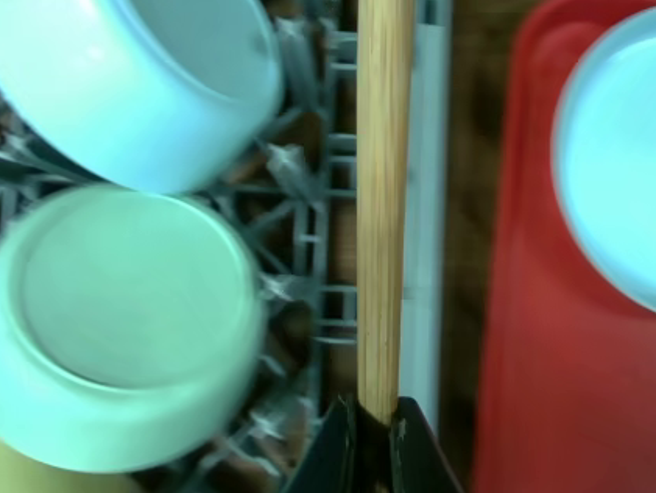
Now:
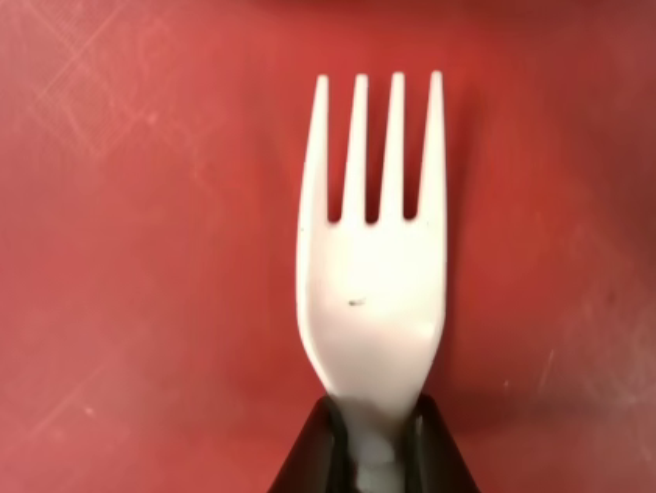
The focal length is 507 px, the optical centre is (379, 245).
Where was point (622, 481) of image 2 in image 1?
out of view
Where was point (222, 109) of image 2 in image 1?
out of view
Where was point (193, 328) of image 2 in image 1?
[640, 417]
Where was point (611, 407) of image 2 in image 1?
out of view
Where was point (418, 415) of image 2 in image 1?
on the gripper
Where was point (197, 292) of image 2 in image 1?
[642, 404]
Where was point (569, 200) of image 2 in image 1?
out of view
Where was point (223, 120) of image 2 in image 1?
out of view
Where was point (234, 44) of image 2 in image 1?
out of view
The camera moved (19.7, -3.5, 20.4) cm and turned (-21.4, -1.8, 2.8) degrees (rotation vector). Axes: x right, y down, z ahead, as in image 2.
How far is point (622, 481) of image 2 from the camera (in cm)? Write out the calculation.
In image 1: out of view, so can't triangulate
Depth by eye ≈ 10.8 cm
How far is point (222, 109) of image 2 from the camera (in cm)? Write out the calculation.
In image 1: out of view, so can't triangulate
Depth by eye ≈ 8.4 cm
